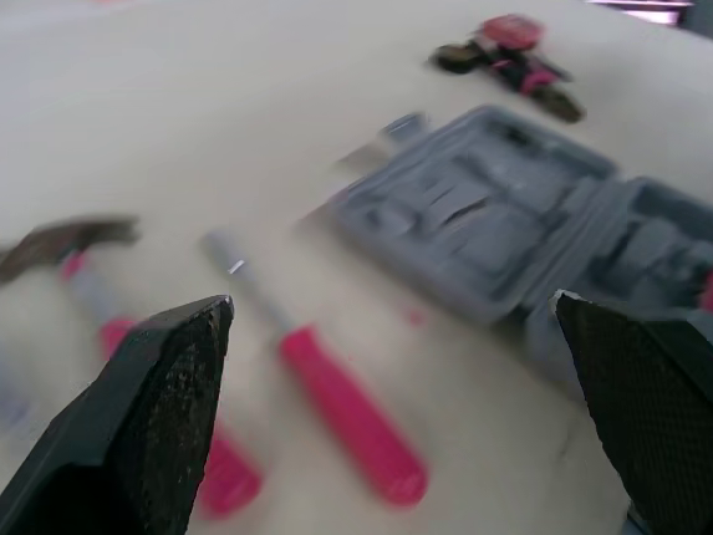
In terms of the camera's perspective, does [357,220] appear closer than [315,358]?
No

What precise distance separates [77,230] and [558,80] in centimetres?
45.9

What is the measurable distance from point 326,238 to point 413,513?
154mm

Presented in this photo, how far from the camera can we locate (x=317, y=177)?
0.326 metres

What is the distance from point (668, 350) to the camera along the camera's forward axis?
0.070 m

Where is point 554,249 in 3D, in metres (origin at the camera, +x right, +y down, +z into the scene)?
(0.114, -0.010, 0.281)

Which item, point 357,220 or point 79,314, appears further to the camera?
point 357,220

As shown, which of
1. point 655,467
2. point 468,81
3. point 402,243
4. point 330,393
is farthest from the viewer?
point 468,81

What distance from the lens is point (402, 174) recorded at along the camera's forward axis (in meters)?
0.328

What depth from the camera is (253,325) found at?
238mm

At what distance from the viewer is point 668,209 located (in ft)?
1.098

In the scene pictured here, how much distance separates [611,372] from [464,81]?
0.433 meters

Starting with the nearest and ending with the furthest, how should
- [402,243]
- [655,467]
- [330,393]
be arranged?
[655,467], [330,393], [402,243]

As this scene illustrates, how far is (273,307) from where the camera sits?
247mm

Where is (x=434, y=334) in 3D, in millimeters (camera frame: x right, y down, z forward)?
(40, 34, 251)

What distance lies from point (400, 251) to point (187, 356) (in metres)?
0.208

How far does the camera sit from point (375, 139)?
1.198ft

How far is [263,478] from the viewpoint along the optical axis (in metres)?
0.191

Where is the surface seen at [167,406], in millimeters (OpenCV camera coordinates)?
(-27, 20, 68)

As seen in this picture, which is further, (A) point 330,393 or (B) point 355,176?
(B) point 355,176

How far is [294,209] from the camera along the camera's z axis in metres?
0.301

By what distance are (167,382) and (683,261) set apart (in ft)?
1.055

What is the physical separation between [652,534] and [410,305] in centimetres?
19.0
